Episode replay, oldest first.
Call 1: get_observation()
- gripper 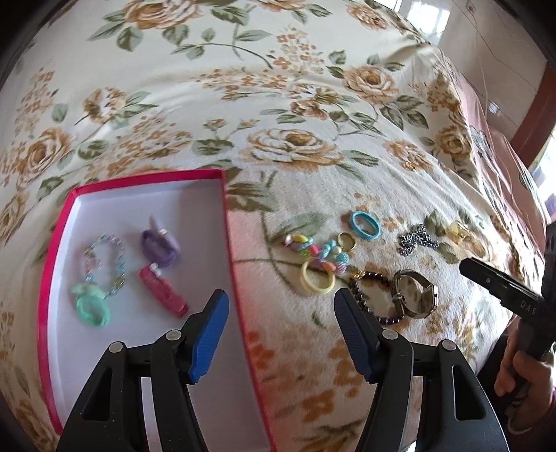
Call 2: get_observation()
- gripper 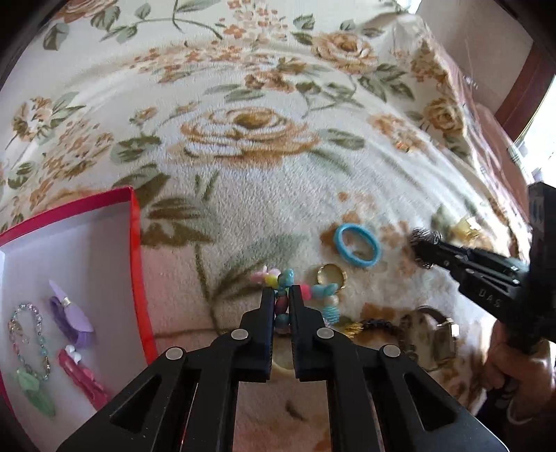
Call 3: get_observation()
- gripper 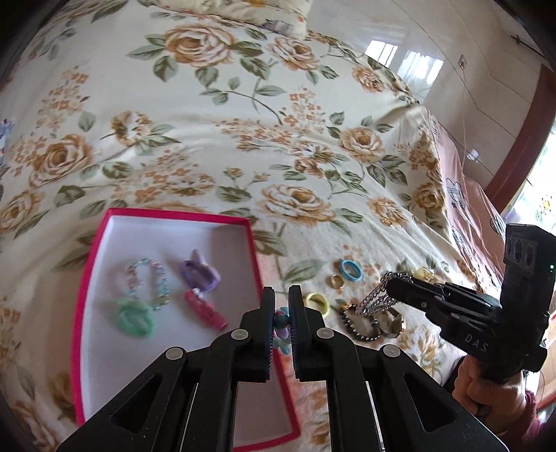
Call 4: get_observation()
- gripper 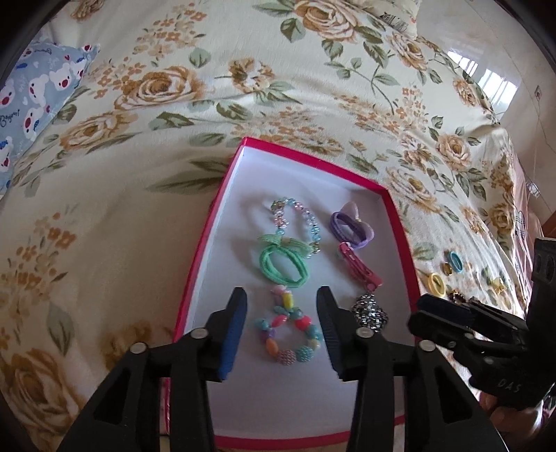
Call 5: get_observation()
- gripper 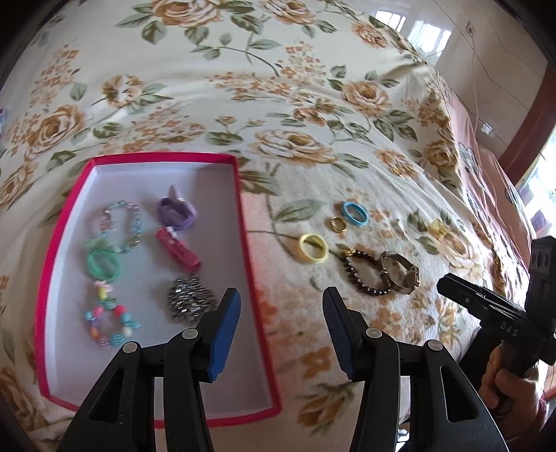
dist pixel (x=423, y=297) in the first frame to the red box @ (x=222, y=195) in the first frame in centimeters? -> approx. 25.6 centimetres
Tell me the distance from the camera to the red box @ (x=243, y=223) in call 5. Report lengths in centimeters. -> approx. 20.4 centimetres
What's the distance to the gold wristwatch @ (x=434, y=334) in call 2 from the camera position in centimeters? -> approx. 13.9 centimetres
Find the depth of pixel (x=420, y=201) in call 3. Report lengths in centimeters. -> approx. 63.6 centimetres
